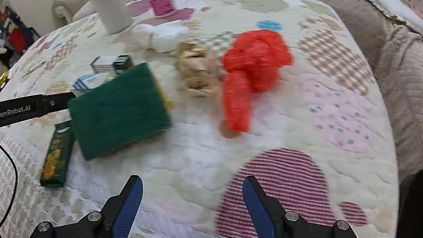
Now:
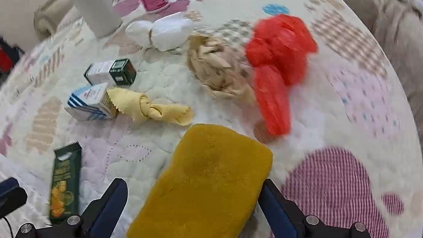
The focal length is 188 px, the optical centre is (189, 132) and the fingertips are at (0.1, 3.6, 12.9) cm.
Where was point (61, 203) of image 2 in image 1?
[53, 167]
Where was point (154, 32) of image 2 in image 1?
[155, 35]
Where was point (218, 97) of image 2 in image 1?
[192, 94]
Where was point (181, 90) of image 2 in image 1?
[167, 88]
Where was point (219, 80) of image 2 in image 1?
[196, 80]
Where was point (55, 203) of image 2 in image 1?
[47, 167]
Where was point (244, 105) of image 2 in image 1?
[215, 104]
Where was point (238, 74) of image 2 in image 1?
[214, 77]
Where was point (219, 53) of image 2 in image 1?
[200, 58]
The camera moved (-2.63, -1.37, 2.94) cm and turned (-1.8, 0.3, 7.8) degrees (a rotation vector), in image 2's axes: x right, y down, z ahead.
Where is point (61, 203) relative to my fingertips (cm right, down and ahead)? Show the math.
Same point in image 1: (53, 167)
Lens distortion: too large to triangulate
Depth ≈ 14.7 cm
Right of the camera ≈ -13.0 cm
Down from the camera ≈ 7.2 cm
Offset = (right, down, depth) − fingertips = (-13.0, 7.2, 14.7) − (0.1, 3.6, 12.9) = (-13.1, 3.6, 1.8) cm
Between the fingers? no
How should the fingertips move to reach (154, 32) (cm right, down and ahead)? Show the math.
Same point in image 1: (155, 35)
Lens distortion: too large to triangulate
Depth ≈ 19.8 cm
Right of the camera ≈ -4.2 cm
Down from the camera ≈ -11.9 cm
Offset = (right, down, depth) − fingertips = (-4.2, -11.9, 19.8) − (0.1, 3.6, 12.9) = (-4.3, -15.5, 6.9) cm
Between the fingers? no
